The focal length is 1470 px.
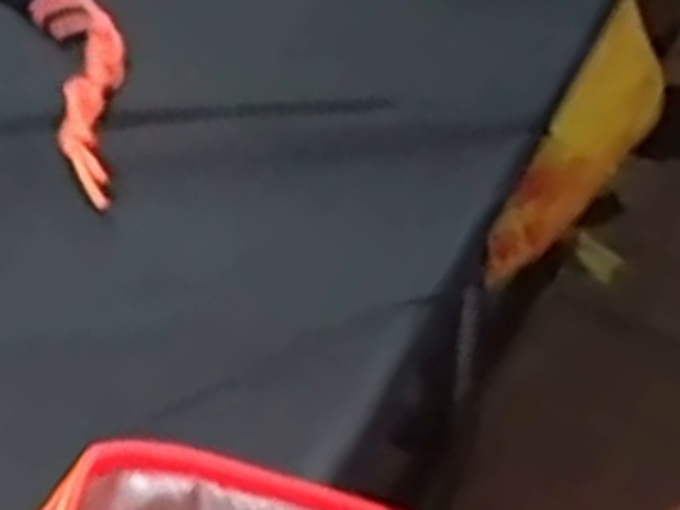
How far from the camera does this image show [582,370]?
1.36 m

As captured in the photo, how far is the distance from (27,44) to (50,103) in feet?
0.13

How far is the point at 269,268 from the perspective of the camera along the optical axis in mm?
534

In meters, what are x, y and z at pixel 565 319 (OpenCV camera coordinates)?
(0.204, 0.058, 1.329)

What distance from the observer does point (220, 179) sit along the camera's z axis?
0.55 meters

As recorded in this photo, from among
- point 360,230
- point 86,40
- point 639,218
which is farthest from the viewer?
point 639,218

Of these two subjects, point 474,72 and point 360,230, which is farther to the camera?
point 474,72

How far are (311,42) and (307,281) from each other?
0.17 metres

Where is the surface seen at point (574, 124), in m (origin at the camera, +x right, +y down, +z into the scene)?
(0.139, -0.077, 0.869)

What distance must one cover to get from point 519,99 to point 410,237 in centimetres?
14.9

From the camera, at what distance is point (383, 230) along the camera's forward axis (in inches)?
20.98

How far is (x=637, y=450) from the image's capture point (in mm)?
1379

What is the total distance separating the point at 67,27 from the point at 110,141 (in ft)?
0.22

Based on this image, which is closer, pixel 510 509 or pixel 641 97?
pixel 641 97

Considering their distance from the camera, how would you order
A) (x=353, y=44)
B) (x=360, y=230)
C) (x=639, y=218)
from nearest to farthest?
1. (x=360, y=230)
2. (x=353, y=44)
3. (x=639, y=218)

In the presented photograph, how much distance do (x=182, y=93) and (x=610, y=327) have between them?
72.2cm

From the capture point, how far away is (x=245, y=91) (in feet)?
2.30

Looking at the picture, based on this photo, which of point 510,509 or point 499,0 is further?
point 510,509

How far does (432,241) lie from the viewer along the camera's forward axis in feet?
1.74

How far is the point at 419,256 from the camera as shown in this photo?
0.53 metres

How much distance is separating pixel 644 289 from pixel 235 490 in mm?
989

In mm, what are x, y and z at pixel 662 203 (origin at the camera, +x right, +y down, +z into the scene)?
(282, -45, 1289)

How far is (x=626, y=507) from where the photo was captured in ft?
4.59
